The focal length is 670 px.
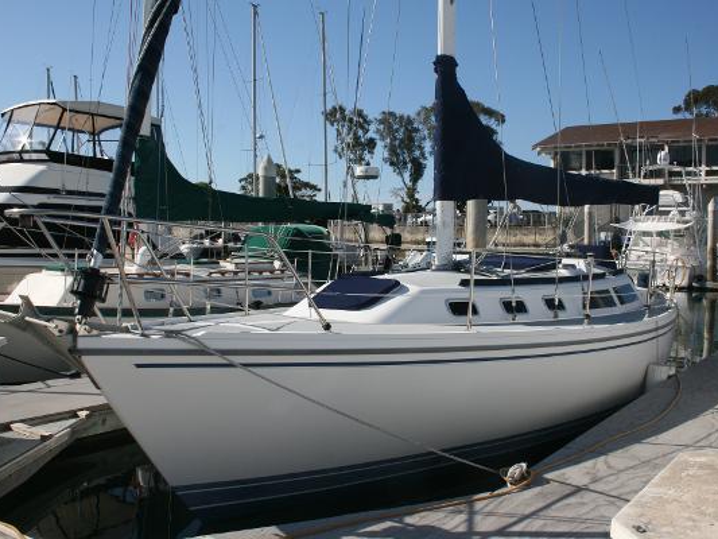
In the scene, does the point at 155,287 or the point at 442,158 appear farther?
the point at 155,287

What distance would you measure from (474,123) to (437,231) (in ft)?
4.27

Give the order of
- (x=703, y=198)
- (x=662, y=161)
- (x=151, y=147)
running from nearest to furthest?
1. (x=151, y=147)
2. (x=662, y=161)
3. (x=703, y=198)

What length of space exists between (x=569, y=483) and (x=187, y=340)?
10.9 feet

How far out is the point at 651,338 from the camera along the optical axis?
864 cm

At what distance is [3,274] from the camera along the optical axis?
13622 millimetres

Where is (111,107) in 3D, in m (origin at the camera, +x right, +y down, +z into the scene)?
(-5.92, -3.88, 15.92)

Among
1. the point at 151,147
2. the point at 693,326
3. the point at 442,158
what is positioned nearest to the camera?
the point at 442,158

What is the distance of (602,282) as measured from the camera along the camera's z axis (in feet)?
29.0

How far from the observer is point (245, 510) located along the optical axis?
5.62 meters

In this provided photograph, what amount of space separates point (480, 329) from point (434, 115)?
2594mm

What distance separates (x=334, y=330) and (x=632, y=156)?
38.1 metres

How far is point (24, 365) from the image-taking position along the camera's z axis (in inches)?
410

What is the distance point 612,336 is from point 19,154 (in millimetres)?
14138

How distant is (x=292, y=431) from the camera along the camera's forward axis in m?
5.42

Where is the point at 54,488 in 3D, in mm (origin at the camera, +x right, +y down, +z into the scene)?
(-3346, 2406, 7326)

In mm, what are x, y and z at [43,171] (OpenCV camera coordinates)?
(-7347, -2277, 15536)

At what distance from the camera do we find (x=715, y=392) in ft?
27.8

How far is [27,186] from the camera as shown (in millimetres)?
15214

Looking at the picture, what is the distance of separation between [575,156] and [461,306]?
1463 inches

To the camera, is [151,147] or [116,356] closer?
[116,356]

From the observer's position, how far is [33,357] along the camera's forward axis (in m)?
10.4

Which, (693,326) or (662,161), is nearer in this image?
(693,326)
